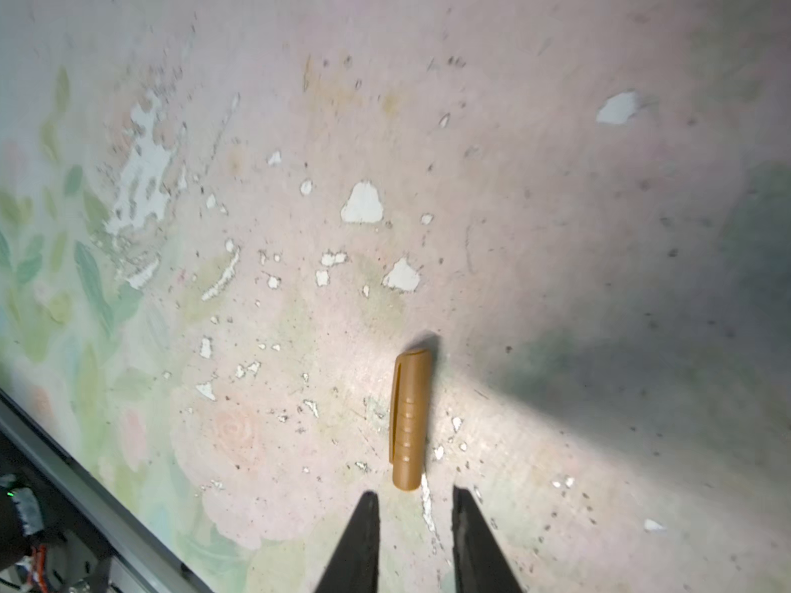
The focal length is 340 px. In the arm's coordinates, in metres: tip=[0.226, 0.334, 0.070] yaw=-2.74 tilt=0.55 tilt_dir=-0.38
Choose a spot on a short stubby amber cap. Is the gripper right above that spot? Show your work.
Short stubby amber cap: pixel (414, 364)
Spot straight below the gripper: (459, 429)
Error right in the picture ≈ -0.016 m
Error up in the picture ≈ 0.027 m
Picture right, in the arm's axes = (cos(yaw), sin(yaw)) = (cos(-2.74), sin(-2.74)) = (-0.920, -0.391)
Picture up, in the arm's axes = (-sin(yaw), cos(yaw)) = (0.391, -0.920)
Move = error right · picture right + error up · picture up = -0.016 · (-0.920, -0.391) + 0.027 · (0.391, -0.920) = (0.025, -0.019) m
Target = tip + move = (0.226, 0.334) + (0.025, -0.019) = (0.251, 0.315) m
Length of the move = √(0.025² + (-0.019)²) = 0.031 m
Lined up (within 0.02 m)? 0.031 ≥ 0.02, so no
